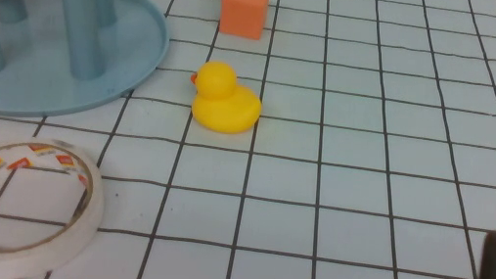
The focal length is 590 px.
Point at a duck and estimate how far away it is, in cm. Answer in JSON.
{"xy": [226, 107], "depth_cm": 41.4}
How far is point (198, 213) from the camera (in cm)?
36.8
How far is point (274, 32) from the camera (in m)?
0.521
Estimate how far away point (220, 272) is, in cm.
33.9
